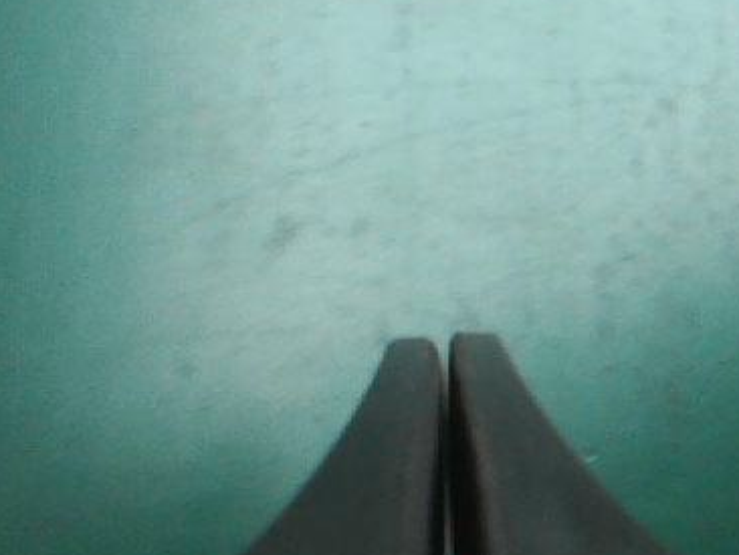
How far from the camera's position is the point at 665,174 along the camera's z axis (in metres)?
0.281

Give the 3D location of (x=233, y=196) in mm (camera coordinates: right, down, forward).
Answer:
(-34, -20, 249)

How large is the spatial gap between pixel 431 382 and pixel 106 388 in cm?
14.6

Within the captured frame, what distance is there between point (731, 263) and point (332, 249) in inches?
4.56

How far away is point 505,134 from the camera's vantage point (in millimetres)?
270

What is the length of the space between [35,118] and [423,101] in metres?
0.097

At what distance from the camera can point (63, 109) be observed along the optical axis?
24.2cm

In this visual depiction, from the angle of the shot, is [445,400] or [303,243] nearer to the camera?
[445,400]

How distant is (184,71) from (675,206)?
0.140m

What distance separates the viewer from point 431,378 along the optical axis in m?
0.105

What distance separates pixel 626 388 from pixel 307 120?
0.109 m

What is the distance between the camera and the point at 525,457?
3.51 inches

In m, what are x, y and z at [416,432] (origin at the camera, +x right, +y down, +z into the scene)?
(0.004, 0.014, 0.095)

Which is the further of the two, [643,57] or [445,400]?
[643,57]

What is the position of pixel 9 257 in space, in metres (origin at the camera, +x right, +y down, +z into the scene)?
(-0.081, -0.005, 0.234)

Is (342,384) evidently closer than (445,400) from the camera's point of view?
No

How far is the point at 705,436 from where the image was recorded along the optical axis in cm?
26.8

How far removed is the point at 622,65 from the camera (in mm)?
284

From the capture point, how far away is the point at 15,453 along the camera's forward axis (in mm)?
228

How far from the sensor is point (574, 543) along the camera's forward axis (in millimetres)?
76

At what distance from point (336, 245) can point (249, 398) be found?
0.042m
